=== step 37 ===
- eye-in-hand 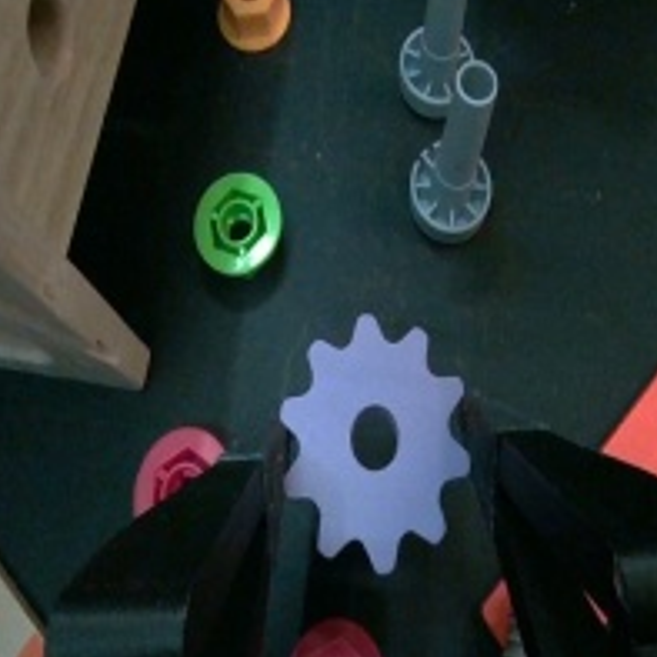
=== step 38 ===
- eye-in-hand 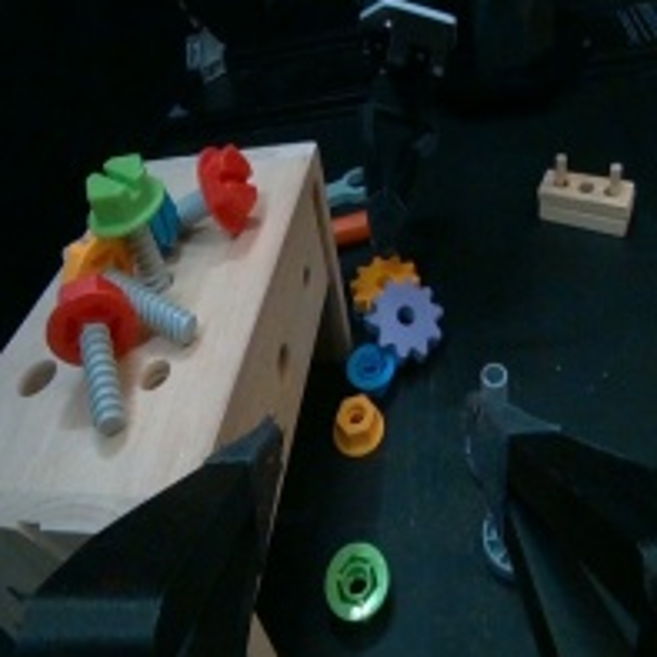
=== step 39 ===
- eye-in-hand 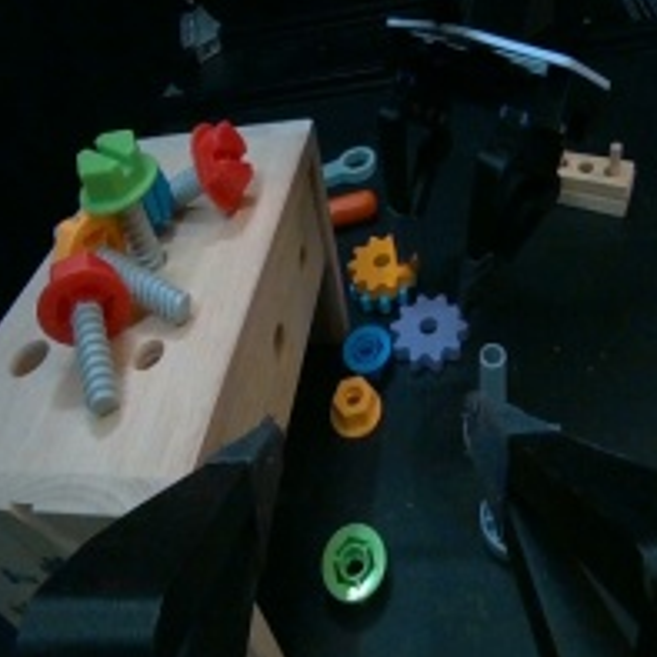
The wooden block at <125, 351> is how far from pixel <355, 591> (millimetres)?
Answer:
approx. 140 mm
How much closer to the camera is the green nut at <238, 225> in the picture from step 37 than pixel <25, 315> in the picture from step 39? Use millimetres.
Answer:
35 mm
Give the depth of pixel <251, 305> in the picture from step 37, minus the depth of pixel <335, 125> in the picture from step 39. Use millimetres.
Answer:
-379 mm
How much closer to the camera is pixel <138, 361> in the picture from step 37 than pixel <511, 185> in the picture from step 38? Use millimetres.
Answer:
283 mm
